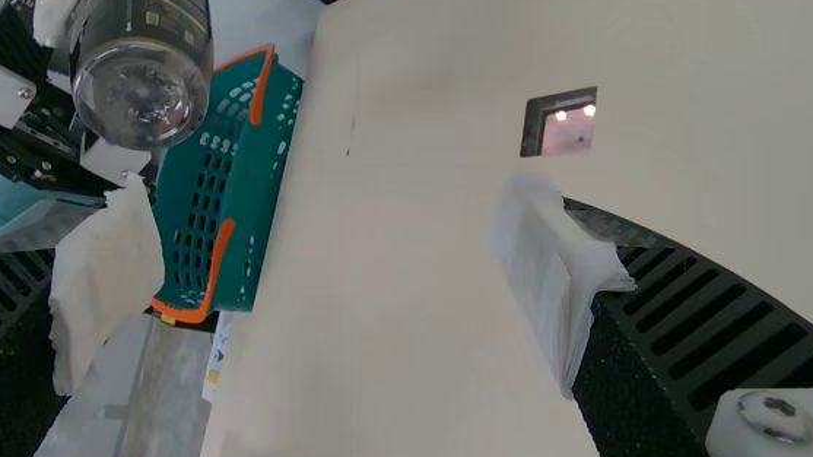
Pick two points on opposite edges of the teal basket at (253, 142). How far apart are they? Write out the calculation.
Real size ≈ 38.8 cm
Edge pixels: (187, 321), (248, 52)
Size in the image = √((248 - 187)² + (321 - 52)²) = 276 px
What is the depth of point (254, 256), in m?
0.73
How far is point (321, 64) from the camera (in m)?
0.74
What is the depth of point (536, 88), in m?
0.47
